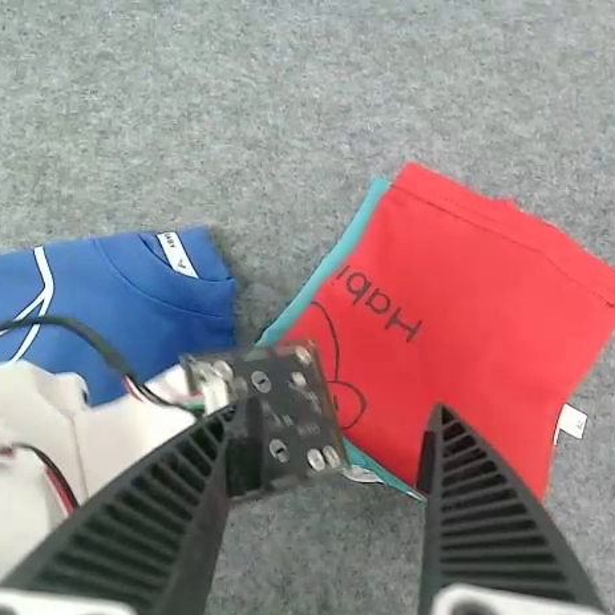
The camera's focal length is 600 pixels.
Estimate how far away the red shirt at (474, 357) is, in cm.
31.7
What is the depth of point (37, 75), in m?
0.40
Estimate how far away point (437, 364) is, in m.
0.31
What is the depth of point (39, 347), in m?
0.32
